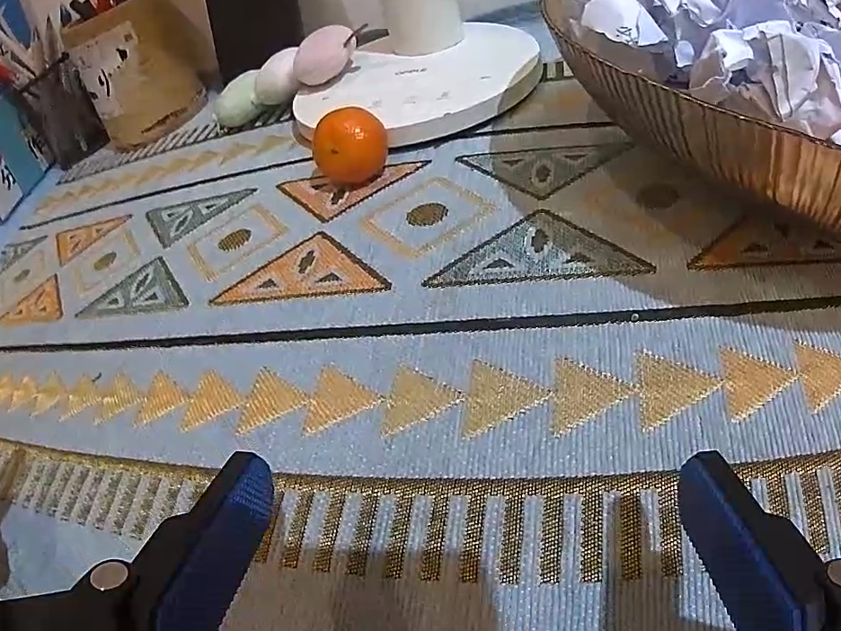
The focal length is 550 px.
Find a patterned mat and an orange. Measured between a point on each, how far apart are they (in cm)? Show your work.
Patterned mat: at (465, 325), depth ≈ 19.2 cm
Orange: at (349, 144), depth ≈ 24.5 cm
Gap across the image ≈ 9.8 cm
Depth gap = 24.5 - 19.2 = 5.3 cm
Straight-line distance = √(gap across the image² + depth gap²) = √(9.8² + 5.3²) = 11.1 cm
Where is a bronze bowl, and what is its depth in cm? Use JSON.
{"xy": [807, 160], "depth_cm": 12.3}
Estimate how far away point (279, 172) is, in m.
0.29
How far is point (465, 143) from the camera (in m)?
0.27
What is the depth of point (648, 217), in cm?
21.3
